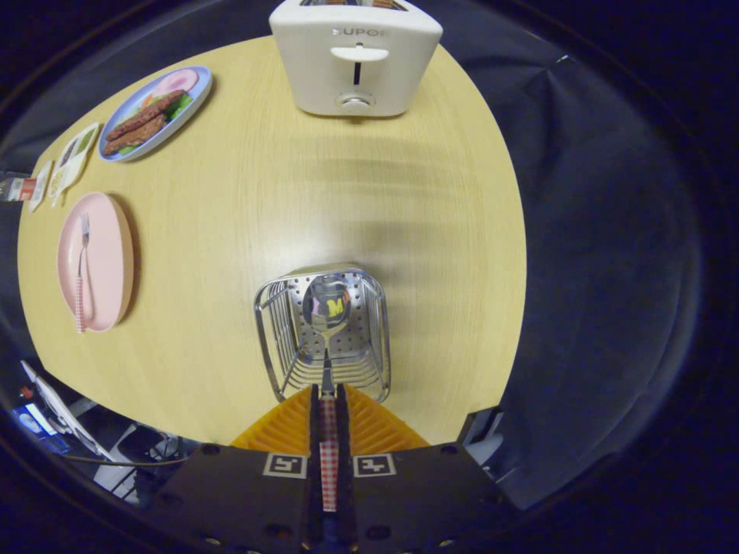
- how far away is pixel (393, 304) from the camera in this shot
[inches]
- I'd say 10.1 inches.
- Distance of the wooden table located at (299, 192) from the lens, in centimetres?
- Estimated at 22.9 centimetres.
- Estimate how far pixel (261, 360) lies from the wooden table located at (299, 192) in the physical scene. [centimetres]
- Estimated: 21.1 centimetres.
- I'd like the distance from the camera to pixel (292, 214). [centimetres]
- The depth is 23.1 centimetres.
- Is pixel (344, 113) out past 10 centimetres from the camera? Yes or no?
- Yes
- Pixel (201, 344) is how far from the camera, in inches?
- Roughly 9.0 inches.
